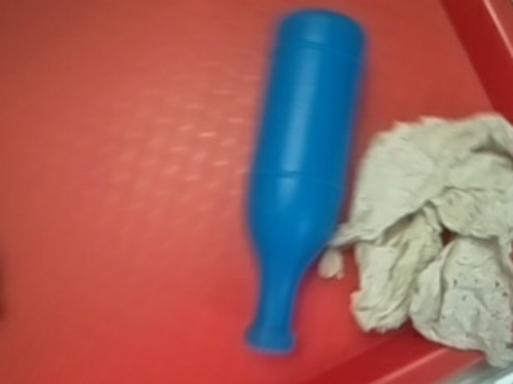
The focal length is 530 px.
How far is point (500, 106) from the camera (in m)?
0.19
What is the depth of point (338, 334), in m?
0.19
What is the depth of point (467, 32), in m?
0.19
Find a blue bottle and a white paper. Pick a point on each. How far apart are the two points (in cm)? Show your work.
Blue bottle: at (296, 164), depth ≈ 16.4 cm
White paper: at (444, 233), depth ≈ 17.2 cm
Offset in the image plane ≈ 5.2 cm
Depth offset = 17.2 − 16.4 = 0.8 cm
Total distance = √(offset in the image plane² + depth offset²) = √(5.2² + 0.8²) = 5.3 cm
